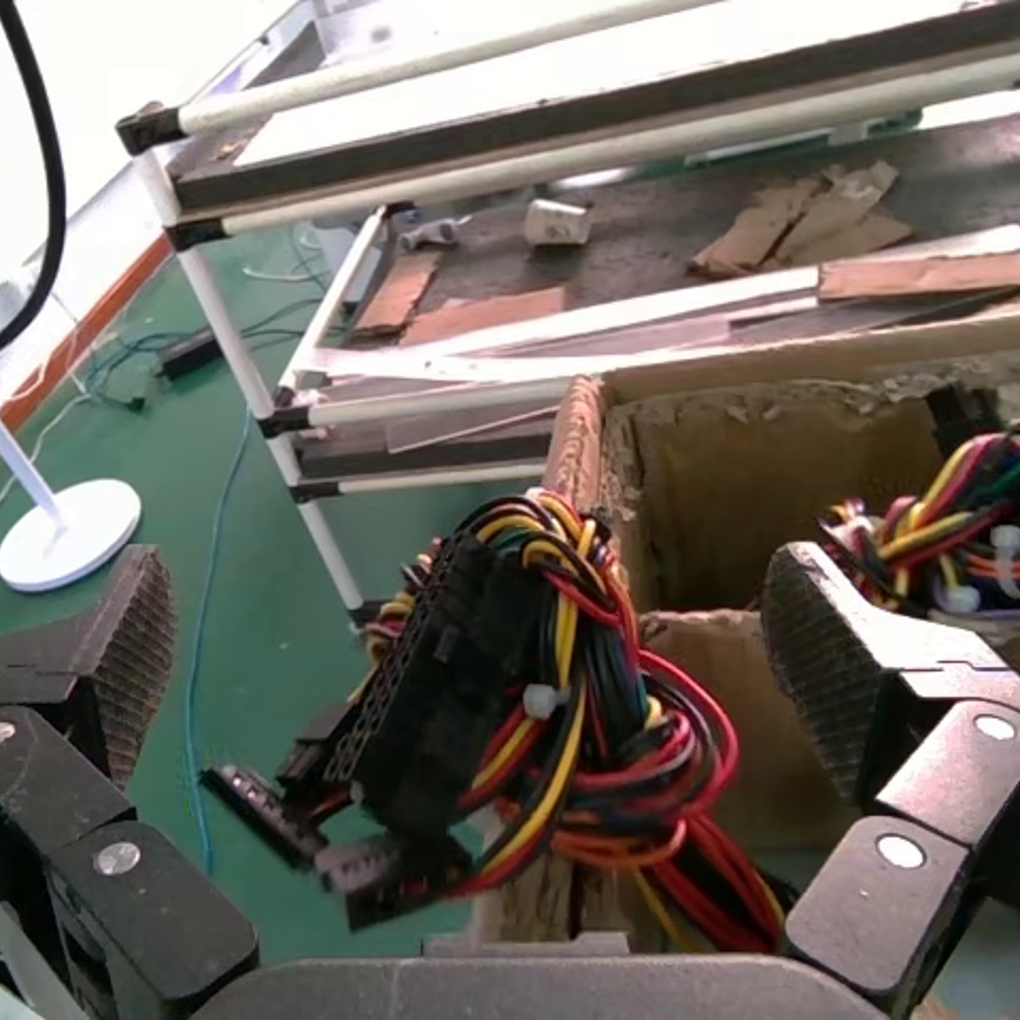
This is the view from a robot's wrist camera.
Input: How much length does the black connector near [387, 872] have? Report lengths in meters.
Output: 0.022 m, roughly.
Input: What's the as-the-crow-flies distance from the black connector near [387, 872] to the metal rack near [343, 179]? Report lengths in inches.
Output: approx 35.5 in
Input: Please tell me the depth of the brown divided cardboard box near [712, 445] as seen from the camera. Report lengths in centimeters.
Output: Maybe 26.5 cm.
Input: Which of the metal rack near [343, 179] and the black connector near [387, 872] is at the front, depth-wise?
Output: The black connector is closer.
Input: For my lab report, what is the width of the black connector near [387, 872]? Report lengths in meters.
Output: It's about 0.013 m across.
